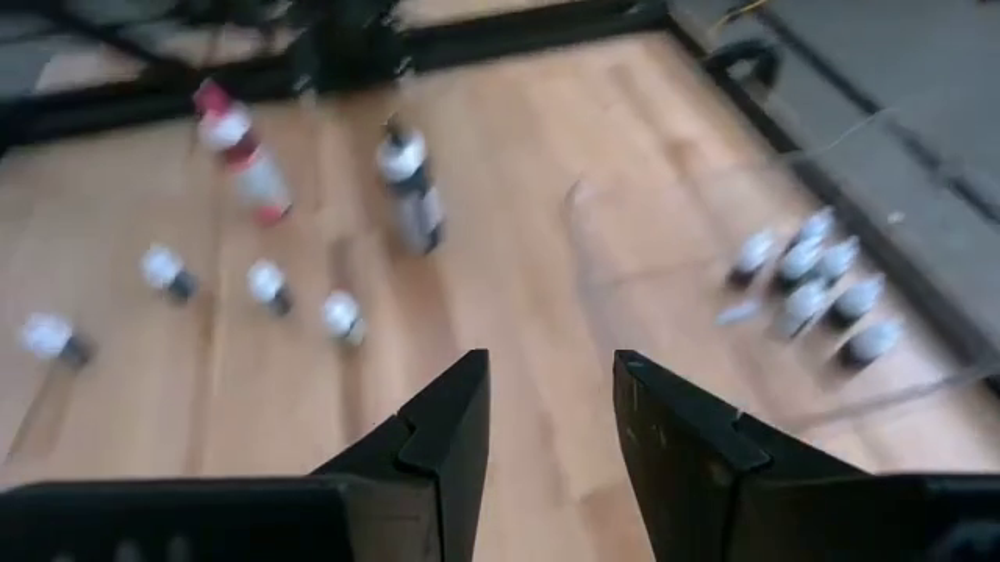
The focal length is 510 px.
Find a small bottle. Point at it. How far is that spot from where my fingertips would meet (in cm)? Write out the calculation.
Where the fingertips would meet: at (557, 368), depth ~ 10.9 cm
Small bottle: at (167, 278), depth ~ 37.2 cm
Ahead = object depth - fingertip depth = 37.2 - 10.9 = 26.3 cm
Right of the fingertips ~ -26.3 cm
Down from the fingertips ~ -2.1 cm
Distance = sqrt(ahead**2 + right**2 + down**2) = sqrt(26.3**2 + (-26.3)**2 + (-2.1)**2) = 37.3 cm
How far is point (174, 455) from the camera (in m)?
0.321
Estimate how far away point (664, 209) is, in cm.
43.2
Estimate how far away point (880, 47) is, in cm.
206.4
